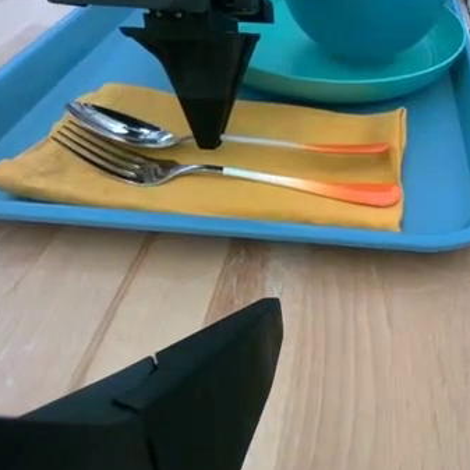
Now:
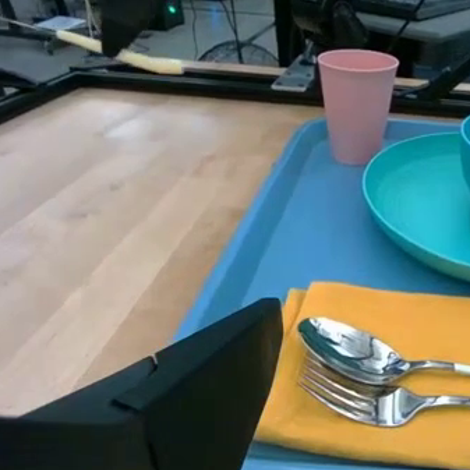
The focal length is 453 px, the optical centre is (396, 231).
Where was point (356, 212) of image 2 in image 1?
hidden
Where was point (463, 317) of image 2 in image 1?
[247, 114]
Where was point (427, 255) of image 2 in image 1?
hidden
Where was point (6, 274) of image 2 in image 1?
out of view
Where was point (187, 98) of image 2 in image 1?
out of view
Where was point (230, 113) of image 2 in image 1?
out of view
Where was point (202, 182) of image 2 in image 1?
out of view
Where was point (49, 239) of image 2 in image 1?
out of view
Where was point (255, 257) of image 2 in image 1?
[63, 63]
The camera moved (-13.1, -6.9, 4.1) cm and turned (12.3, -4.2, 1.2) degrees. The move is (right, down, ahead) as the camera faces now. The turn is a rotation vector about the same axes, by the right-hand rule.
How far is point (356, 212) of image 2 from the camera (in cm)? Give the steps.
In image 1: hidden, so can't triangulate
Estimated depth ≈ 42.9 cm
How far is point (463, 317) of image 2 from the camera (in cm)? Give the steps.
In image 1: (247, 114)
Lens distortion: small
With the camera's turn undone = (247, 114) rotated by (-12.3, 4.2, -1.2) degrees = (286, 218)
Shift in x = 286 - 463 = -177 px
Pixels from centre = 286 - 396 = -110 px
Depth = (focal length * move right - pixels from centre * move ahead) / shift = (453 * (-13.1) - (-110) * 4.1) / (-177) = (-5934.3 - (-451)) / (-177) = -5483.3 / (-177) = 31.0 cm
